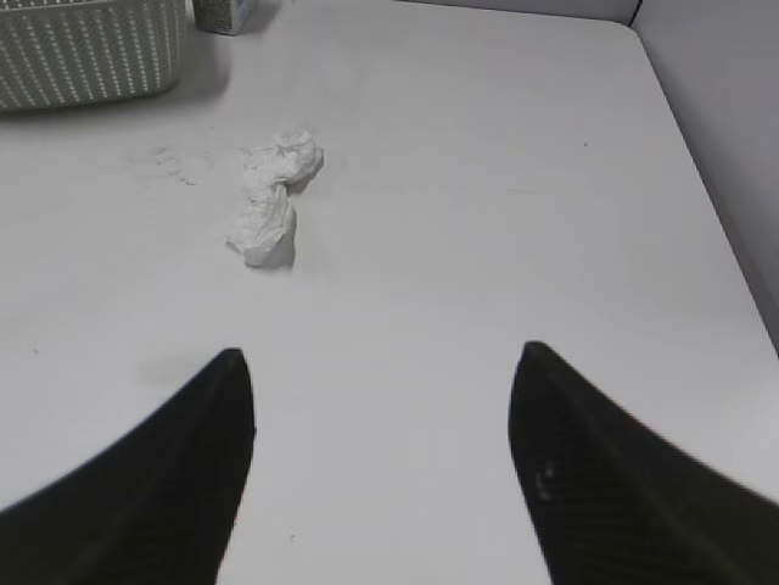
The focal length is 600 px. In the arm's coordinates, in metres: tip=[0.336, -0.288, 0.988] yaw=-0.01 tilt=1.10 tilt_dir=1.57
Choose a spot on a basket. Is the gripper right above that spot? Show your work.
Basket: at (68, 51)
Going straight down, the gripper lands: below the image
Error right in the image ≈ -0.231 m
Error up in the image ≈ 0.352 m
Image right, in the arm's axes = (cos(yaw), sin(yaw)) = (cos(-0.01), sin(-0.01)) = (1.000, -0.010)
Image up, in the arm's axes = (-sin(yaw), cos(yaw)) = (0.010, 1.000)
Move = error right * image right + error up * image up = -0.231 * (1.000, -0.010) + 0.352 * (0.010, 1.000) = (-0.227, 0.354) m
Goal = tip + move = (0.336, -0.288) + (-0.227, 0.354) = (0.109, 0.066) m
Distance to move = sqrt((-0.227)^2 + 0.354^2) = 0.421 m
Lined up (within 0.02 m)? 0.421 >= 0.02, so no
